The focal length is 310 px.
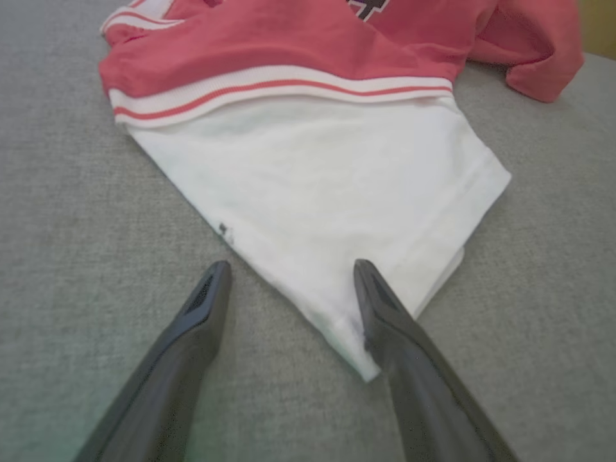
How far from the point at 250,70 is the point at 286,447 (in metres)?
0.20

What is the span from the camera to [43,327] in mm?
111

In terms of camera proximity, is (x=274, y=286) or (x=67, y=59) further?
(x=67, y=59)

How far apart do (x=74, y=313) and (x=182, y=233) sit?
0.06 metres

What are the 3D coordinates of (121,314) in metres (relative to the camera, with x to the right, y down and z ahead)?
(-0.077, 0.034, 0.123)

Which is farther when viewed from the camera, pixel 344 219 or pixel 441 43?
pixel 441 43

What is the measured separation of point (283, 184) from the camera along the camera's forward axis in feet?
0.56

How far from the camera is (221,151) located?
0.17m

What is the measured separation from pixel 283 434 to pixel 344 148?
157 millimetres

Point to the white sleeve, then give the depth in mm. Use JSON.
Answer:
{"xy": [303, 179], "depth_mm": 175}

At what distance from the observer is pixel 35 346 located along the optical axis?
107 millimetres

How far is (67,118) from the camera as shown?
0.545 feet

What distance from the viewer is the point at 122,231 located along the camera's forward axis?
143 mm

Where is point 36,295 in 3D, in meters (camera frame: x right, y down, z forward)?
(-0.108, 0.026, 0.116)

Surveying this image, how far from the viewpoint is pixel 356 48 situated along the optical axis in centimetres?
22.8

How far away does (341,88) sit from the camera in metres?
0.22

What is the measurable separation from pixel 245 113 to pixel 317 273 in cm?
10.7

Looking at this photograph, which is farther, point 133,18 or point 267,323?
point 133,18
